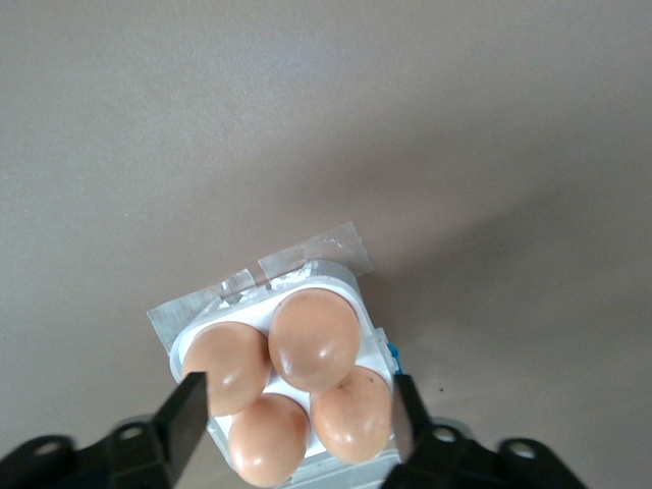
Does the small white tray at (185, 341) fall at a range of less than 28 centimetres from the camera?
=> Yes
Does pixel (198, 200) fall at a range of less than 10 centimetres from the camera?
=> No
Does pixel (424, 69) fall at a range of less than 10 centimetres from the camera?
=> No
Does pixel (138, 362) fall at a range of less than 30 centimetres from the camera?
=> Yes
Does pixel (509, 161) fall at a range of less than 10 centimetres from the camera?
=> No
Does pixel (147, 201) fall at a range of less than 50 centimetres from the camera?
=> Yes
